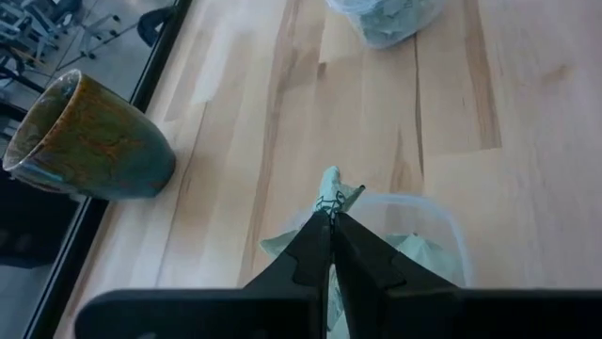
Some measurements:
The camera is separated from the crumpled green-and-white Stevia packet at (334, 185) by 4.8 inches.
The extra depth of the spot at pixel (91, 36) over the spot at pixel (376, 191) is 131.2 inches.
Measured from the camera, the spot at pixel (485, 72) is 7.6 inches away.
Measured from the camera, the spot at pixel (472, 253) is 6.1 inches away.
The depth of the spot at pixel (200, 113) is 13.5 inches.
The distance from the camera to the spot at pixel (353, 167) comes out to 8.4 inches.
